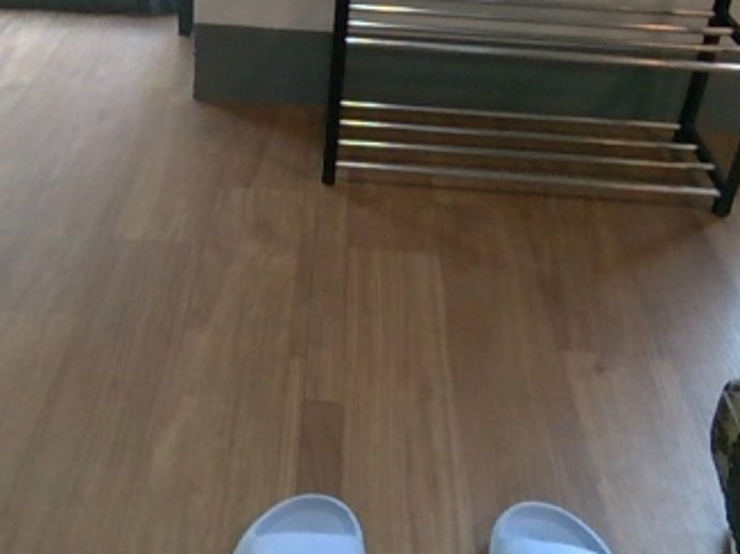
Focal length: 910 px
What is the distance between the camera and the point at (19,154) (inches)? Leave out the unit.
44.6
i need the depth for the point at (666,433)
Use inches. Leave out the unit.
32.7
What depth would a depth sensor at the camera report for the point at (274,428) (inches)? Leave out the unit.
31.2
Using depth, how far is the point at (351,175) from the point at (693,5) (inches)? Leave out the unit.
20.5
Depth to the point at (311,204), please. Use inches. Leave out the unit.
42.7
